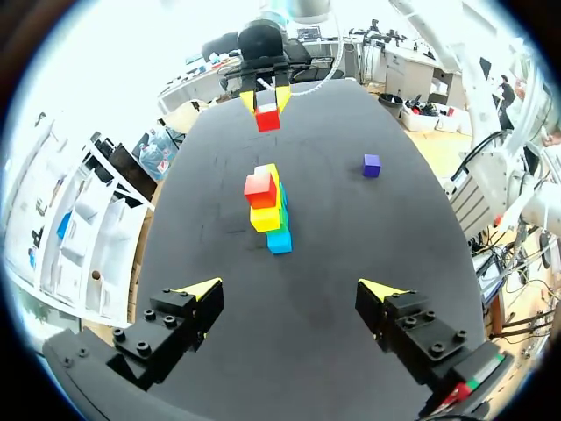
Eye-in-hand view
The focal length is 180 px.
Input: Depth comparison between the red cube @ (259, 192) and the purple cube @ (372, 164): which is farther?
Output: purple cube
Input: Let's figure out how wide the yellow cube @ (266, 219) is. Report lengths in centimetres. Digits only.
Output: 3.7
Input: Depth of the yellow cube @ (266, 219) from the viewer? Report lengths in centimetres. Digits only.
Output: 21.5
